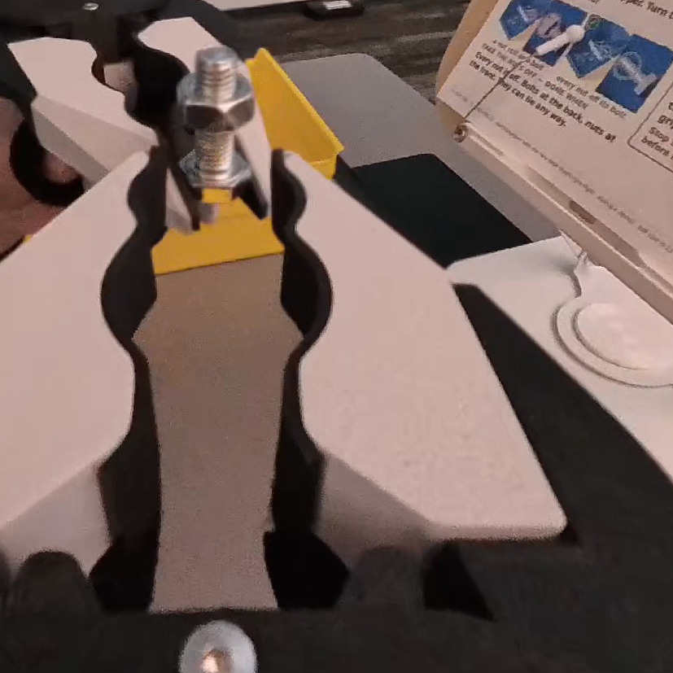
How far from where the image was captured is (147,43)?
19.6cm

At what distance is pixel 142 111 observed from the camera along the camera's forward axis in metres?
0.227

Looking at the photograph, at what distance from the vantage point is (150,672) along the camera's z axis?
5.4cm

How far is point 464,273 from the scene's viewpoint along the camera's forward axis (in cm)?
55.4

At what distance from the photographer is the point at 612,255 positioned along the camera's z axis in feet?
1.185

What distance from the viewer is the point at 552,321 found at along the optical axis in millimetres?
528

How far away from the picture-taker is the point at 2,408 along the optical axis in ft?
0.239
